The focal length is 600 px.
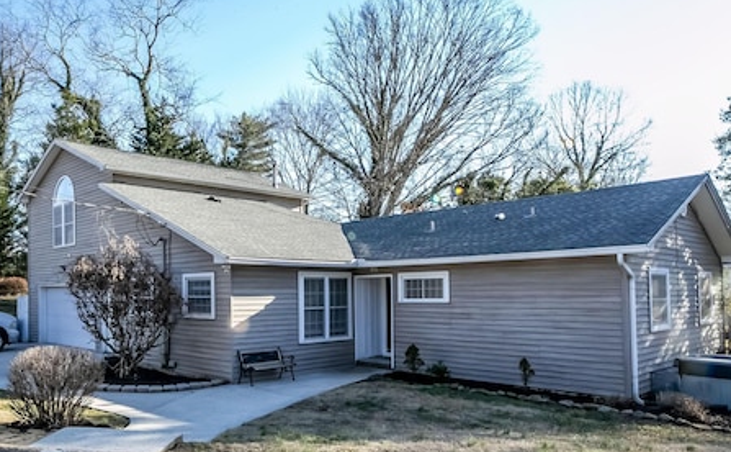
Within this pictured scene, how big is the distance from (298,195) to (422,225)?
687 cm

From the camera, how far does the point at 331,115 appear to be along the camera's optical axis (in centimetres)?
3422

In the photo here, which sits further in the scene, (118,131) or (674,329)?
(118,131)

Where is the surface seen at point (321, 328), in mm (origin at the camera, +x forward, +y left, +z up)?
(13999, 1044, -2410)

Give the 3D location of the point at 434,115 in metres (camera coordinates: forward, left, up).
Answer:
(32.20, -3.58, 5.76)

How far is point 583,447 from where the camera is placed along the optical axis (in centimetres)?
711

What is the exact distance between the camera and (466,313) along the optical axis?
12.8m

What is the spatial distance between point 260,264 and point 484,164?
22.8 meters

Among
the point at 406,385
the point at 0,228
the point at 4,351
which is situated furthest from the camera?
the point at 0,228

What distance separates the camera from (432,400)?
1024cm

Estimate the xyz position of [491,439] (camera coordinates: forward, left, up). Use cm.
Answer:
(742, -157, -266)

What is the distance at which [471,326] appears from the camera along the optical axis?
41.8 feet

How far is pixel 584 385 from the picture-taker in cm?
1116

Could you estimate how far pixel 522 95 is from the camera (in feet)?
107

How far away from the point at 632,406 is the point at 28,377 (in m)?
9.36

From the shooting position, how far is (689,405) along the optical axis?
9724 millimetres

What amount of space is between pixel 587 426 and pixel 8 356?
14.6 metres

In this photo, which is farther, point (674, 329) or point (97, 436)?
point (674, 329)

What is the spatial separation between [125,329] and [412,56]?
2380 cm

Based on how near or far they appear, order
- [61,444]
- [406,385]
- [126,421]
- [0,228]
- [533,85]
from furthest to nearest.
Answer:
[533,85], [0,228], [406,385], [126,421], [61,444]

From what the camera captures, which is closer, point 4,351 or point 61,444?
point 61,444

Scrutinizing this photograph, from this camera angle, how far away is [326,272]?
1421 centimetres

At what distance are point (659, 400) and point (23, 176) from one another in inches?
1343
